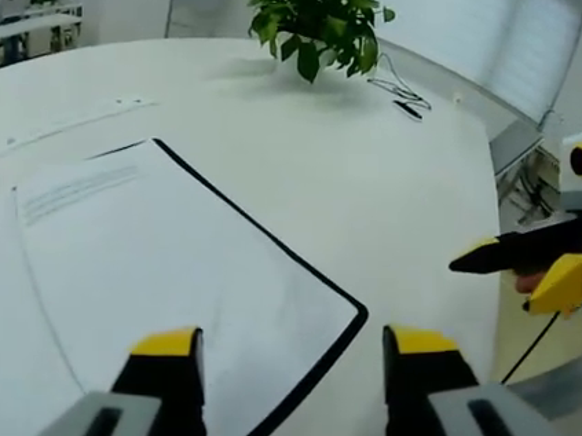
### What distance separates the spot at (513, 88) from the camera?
152.1 cm

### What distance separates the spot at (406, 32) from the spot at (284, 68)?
177.3 cm

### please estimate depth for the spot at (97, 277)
17.1 cm

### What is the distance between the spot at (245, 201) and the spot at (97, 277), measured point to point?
16.6 cm

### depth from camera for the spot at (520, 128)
73.4 cm

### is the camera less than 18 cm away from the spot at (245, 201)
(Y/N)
N

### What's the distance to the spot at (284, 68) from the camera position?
66.5 cm

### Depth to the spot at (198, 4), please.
243.5 cm

